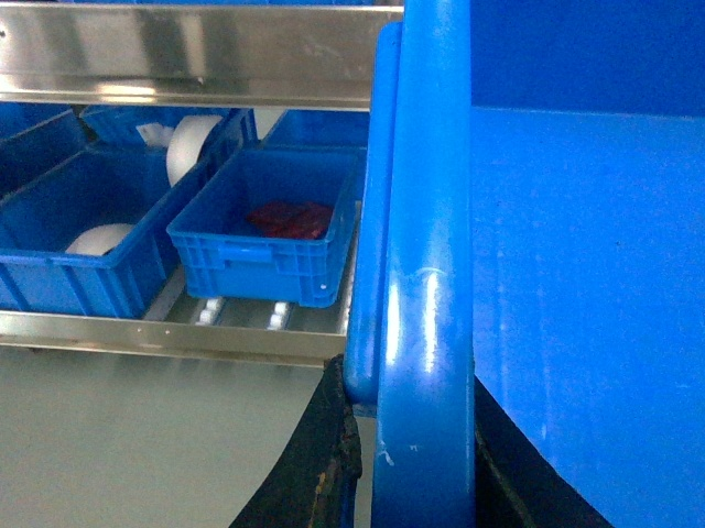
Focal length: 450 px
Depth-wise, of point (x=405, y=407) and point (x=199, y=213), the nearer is point (x=405, y=407).
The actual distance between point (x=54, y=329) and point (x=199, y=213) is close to 36.0 cm.
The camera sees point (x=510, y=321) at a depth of 23.3 cm.
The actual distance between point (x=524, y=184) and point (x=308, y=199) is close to 91.1 cm.
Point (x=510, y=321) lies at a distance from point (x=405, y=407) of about 17.9 cm.
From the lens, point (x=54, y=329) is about 86.9 cm away.
